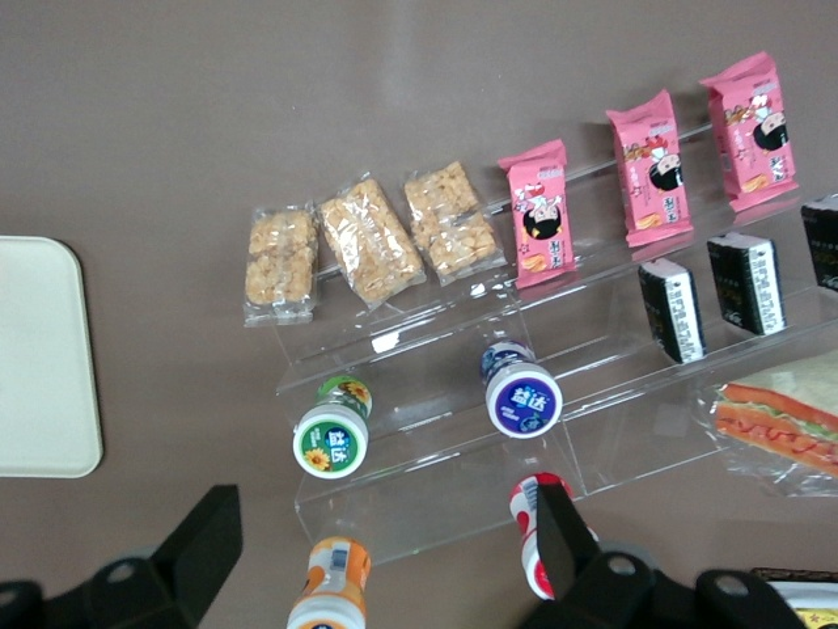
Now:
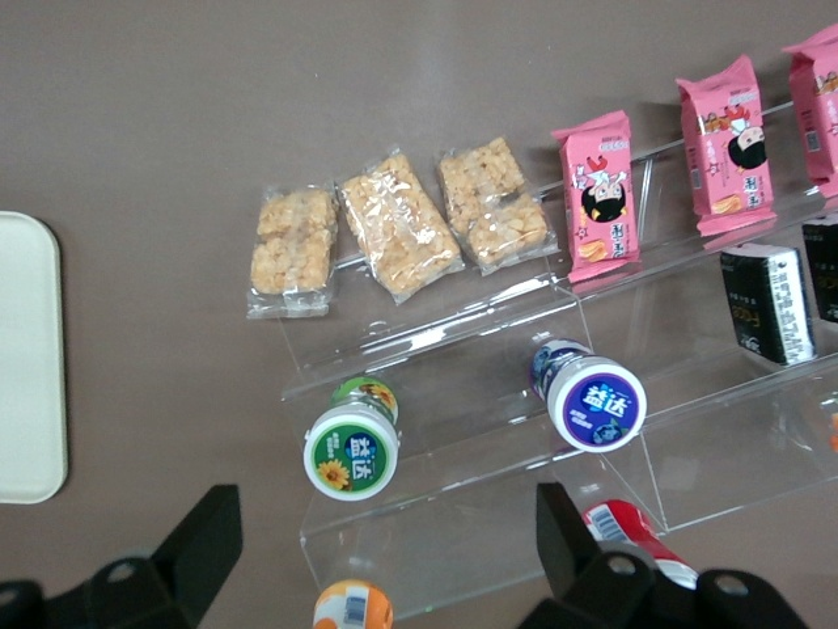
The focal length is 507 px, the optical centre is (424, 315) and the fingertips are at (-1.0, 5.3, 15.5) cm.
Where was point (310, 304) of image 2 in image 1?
[297, 313]
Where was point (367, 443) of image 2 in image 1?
[342, 435]
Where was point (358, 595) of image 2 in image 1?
[341, 548]
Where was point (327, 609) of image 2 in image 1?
[318, 559]
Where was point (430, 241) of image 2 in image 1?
[395, 258]
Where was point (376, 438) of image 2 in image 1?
[349, 431]
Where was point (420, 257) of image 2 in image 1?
[388, 271]
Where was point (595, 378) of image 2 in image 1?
[520, 381]
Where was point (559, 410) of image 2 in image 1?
[493, 407]
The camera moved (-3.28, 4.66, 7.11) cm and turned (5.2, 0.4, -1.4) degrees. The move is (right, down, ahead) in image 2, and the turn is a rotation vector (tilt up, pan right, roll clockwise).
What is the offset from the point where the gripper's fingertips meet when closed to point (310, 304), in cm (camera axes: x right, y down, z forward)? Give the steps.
Match in image 1: (297, 313)
Lens distortion: small
Without the rotation = (297, 313) rotated by (-5.2, -0.4, 1.4) degrees = (292, 356)
Parallax in y = 356 − 304 = 52 px
Pixels from centre = 356 − 315 = 41 px
Depth = (focal length × move down − pixels from centre × move ahead) ÷ parallax = (507 × 4.66 − 41 × 7.11) ÷ 52 = (2362.62 − 291.51) ÷ 52 = 2071.11 ÷ 52 = 39.8 cm
Right of the camera = (x − centre x) × depth ÷ focal length = (310 − 424) × 39.8 ÷ 507 = -8.9 cm
Down from the camera = (y − centre y) × depth ÷ focal length = (304 − 315) × 39.8 ÷ 507 = -0.9 cm
From the fingertips = (right, down, depth) − fingertips = (-8.9, -0.9, 39.8) − (-1.0, 5.3, 15.5) = (-7.9, -6.2, 24.3) cm
Is that point where the fingertips would close? no
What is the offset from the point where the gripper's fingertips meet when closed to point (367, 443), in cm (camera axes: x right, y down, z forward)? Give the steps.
Match in image 1: (342, 435)
Lens distortion: small
Without the rotation = (342, 435) rotated by (-5.2, -0.4, 1.4) degrees = (333, 483)
Parallax in y = 483 − 443 = 40 px
Pixels from centre = 483 − 315 = 168 px
Depth = (focal length × move down − pixels from centre × move ahead) ÷ parallax = (507 × 4.66 − 168 × 7.11) ÷ 40 = (2362.62 − 1194.48) ÷ 40 = 1168.14 ÷ 40 = 29.2 cm
Right of the camera = (x − centre x) × depth ÷ focal length = (367 − 424) × 29.2 ÷ 507 = -3.3 cm
Down from the camera = (y − centre y) × depth ÷ focal length = (443 − 315) × 29.2 ÷ 507 = 7.4 cm
From the fingertips = (right, down, depth) − fingertips = (-3.3, 7.4, 29.2) − (-1.0, 5.3, 15.5) = (-2.3, 2.1, 13.7) cm
Is that point where the fingertips would close? no
